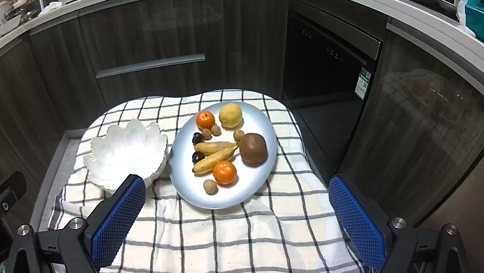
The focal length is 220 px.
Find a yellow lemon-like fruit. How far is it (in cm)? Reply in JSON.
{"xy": [230, 113], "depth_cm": 51.9}
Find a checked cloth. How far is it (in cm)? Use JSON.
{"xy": [272, 262], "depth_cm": 28.9}
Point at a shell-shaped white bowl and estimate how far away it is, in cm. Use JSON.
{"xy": [134, 149], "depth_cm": 48.8}
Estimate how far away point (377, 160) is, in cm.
51.1
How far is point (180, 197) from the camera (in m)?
0.395
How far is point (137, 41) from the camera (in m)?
0.931
